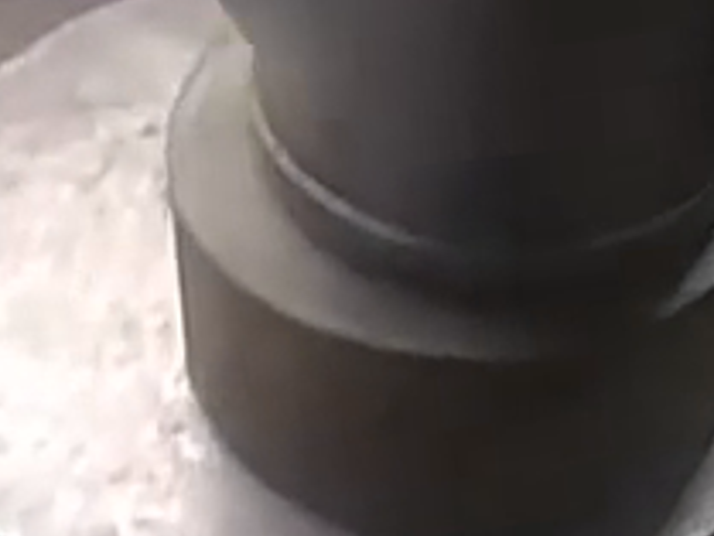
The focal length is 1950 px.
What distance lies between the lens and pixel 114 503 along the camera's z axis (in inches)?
19.21

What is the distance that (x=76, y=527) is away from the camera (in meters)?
0.484

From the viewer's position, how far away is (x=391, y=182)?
520 mm

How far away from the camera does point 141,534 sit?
48.2 cm

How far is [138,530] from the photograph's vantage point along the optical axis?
0.482 meters

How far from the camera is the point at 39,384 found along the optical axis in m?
0.514

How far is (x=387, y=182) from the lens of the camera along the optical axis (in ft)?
1.706
